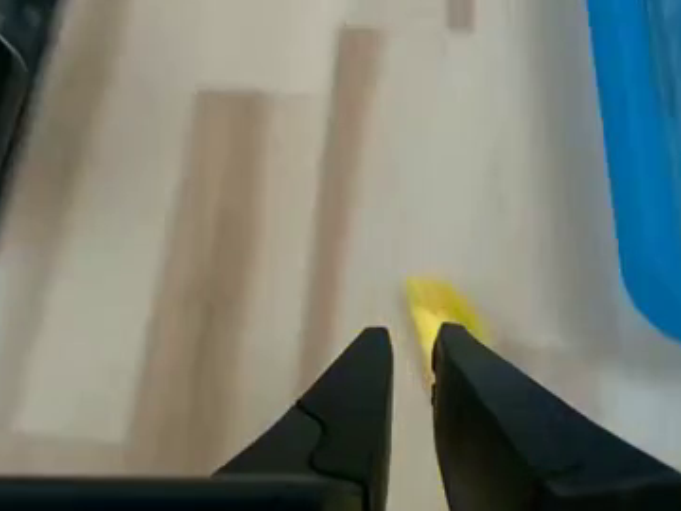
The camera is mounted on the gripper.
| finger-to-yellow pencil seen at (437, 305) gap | 6 centimetres |
